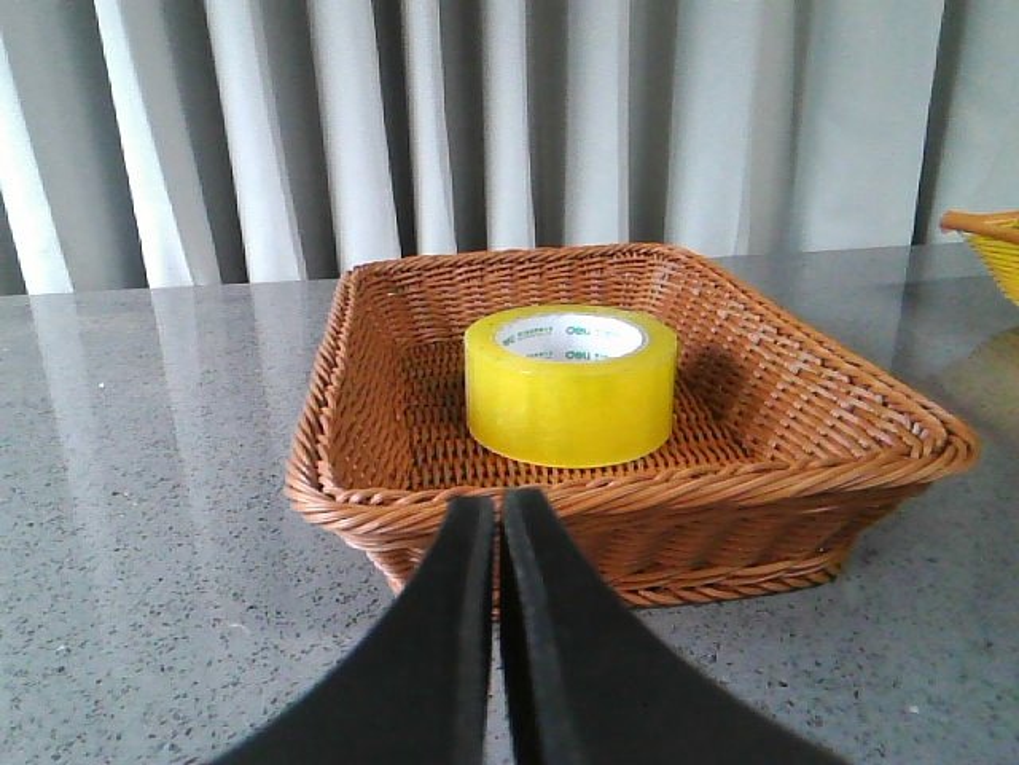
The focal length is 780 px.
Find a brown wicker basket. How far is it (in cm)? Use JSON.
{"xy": [798, 442], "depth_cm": 35.6}
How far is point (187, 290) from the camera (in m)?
0.734
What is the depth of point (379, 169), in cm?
74.6
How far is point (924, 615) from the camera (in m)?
0.287
